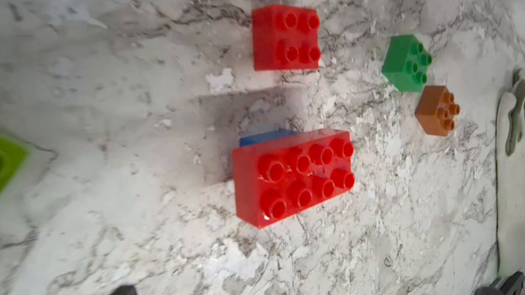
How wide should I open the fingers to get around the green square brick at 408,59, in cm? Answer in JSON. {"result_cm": 3.5}
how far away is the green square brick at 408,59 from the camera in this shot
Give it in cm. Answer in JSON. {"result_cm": 26.4}
